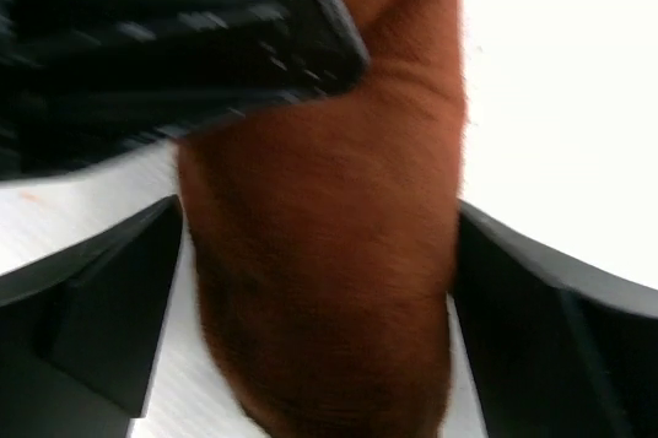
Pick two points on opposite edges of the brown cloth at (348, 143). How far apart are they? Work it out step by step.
True span ≈ 6.8 cm
Edge pixels: (182, 143), (460, 143)
Span in the image = 460 - 182 = 278 px
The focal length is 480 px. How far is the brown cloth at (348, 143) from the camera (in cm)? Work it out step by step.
Depth = focal length × true span / span in the image = 480 × 6.8 / 278 = 11.7 cm
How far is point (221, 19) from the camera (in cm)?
8.0
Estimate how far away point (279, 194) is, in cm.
10.9
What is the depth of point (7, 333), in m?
0.065
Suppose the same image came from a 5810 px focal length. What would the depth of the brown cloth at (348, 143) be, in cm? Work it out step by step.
Depth = focal length × true span / span in the image = 5810 × 6.8 / 278 = 142.1 cm
